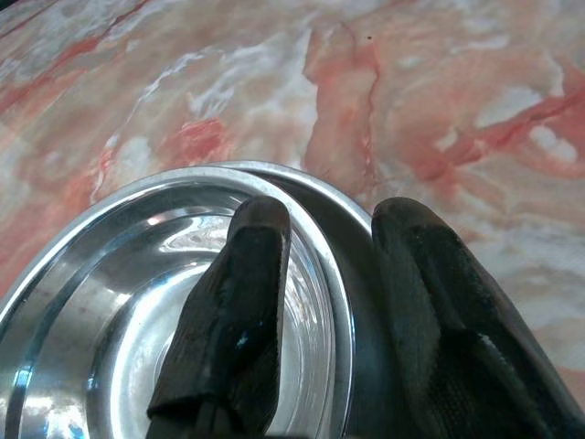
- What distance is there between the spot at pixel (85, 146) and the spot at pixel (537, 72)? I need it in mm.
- 323 mm
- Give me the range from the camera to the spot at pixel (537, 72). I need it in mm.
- 194 mm
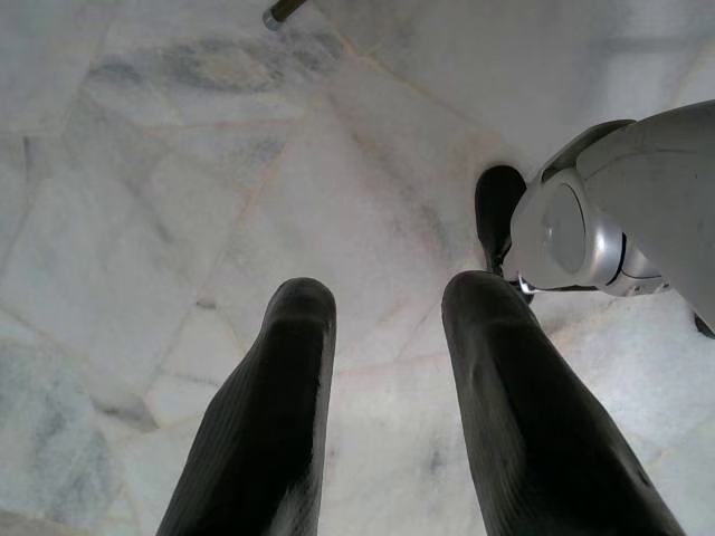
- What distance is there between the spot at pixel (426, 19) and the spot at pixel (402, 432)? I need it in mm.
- 576 mm
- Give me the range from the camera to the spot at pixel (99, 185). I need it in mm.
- 686 mm
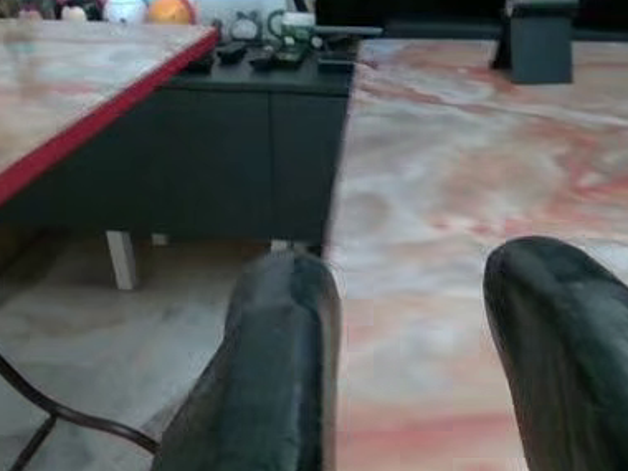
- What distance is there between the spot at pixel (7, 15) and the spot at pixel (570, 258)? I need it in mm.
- 1587 mm
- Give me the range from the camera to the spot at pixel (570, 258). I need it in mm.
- 87 mm
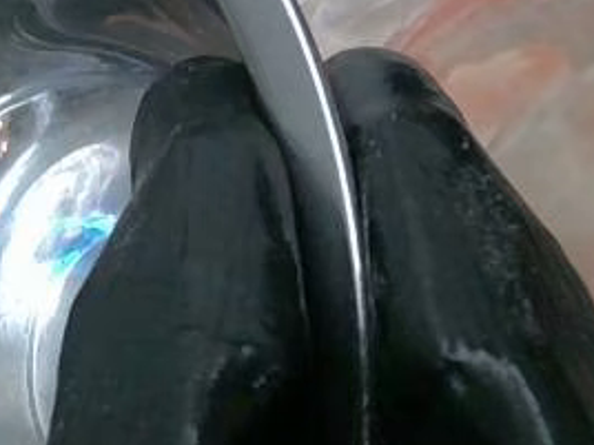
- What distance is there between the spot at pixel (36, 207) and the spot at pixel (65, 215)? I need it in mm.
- 7 mm
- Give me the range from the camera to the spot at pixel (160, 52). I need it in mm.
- 140 mm
